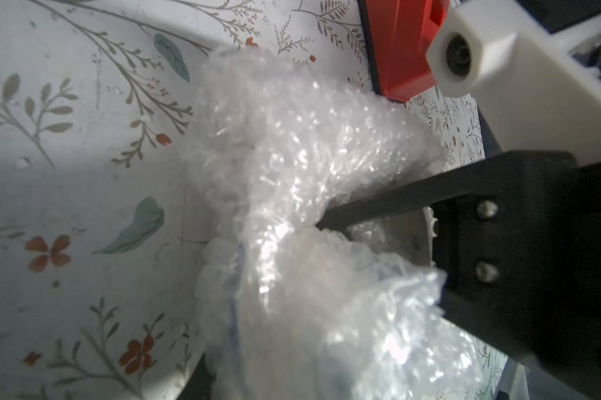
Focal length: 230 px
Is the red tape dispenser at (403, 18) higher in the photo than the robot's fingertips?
Yes.
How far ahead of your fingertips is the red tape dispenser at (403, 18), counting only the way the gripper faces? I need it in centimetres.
19.1
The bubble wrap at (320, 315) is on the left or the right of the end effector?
right
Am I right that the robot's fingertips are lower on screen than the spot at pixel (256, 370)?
No.
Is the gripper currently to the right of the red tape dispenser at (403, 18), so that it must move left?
No.
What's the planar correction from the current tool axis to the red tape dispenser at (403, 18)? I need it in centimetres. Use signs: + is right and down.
[12.3, -12.4]
